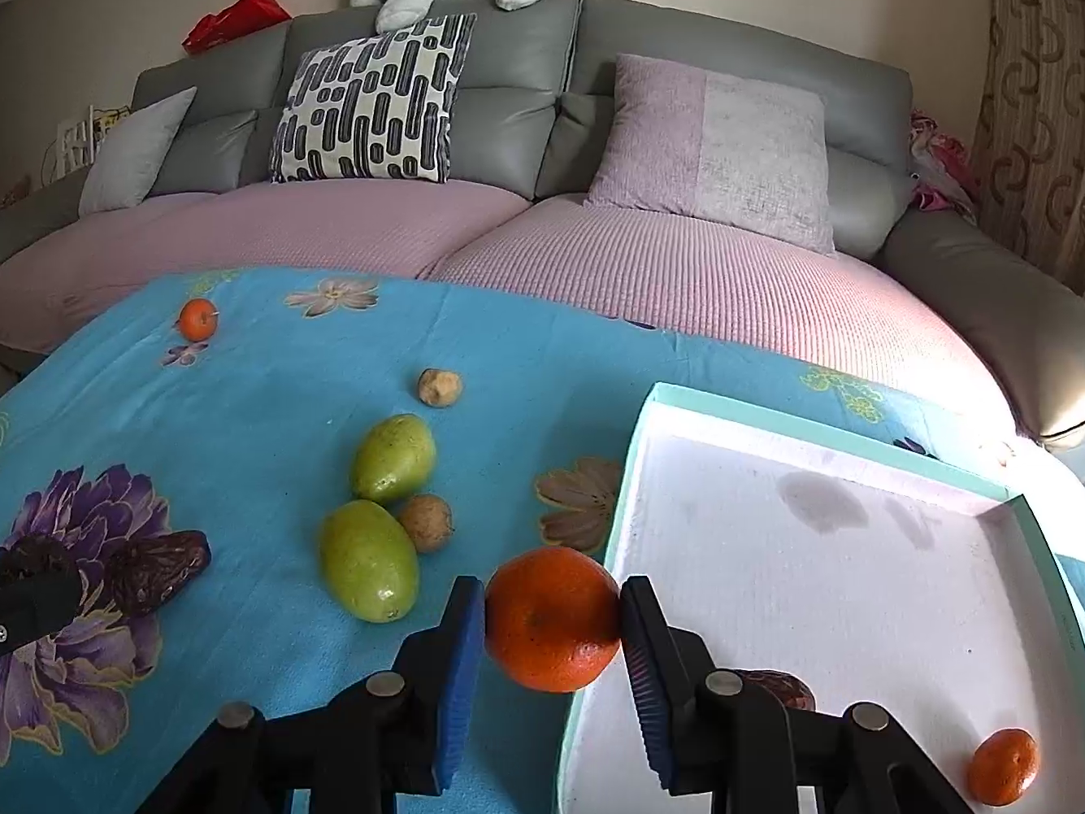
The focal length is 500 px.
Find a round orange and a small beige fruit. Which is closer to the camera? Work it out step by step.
Round orange: at (551, 602), depth ≈ 11.5 cm
Small beige fruit: at (425, 518), depth ≈ 20.3 cm
Comparison: 11.5 < 20.3
Closer: round orange
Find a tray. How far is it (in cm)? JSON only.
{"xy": [849, 562], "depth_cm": 22.1}
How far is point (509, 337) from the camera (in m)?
0.35
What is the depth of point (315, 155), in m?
0.72
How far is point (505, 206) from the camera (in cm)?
81.3
